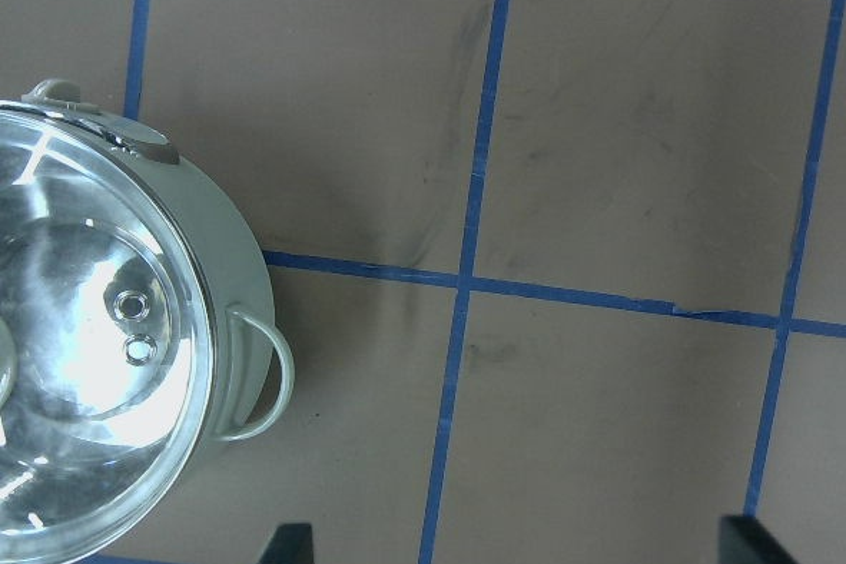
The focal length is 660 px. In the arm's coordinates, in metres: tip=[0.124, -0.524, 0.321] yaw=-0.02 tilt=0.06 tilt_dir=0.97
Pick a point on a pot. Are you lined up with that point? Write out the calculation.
Pot: at (138, 334)
Where the gripper would land: (465, 349)
Error right in the picture ≈ -0.197 m
Error up in the picture ≈ 0.024 m
Picture right, in the arm's axes = (cos(yaw), sin(yaw)) = (cos(-0.02), sin(-0.02)) = (1.000, -0.020)
Picture up, in the arm's axes = (-sin(yaw), cos(yaw)) = (0.020, 1.000)
Move = error right × picture right + error up × picture up = -0.197 × (1.000, -0.020) + 0.024 × (0.020, 1.000) = (-0.197, 0.028) m
Target = tip + move = (0.124, -0.524) + (-0.197, 0.028) = (-0.073, -0.496) m
Distance to move = √((-0.197)² + 0.028²) = 0.199 m
Lined up (within 0.02 m)? 0.199 ≥ 0.02, so no
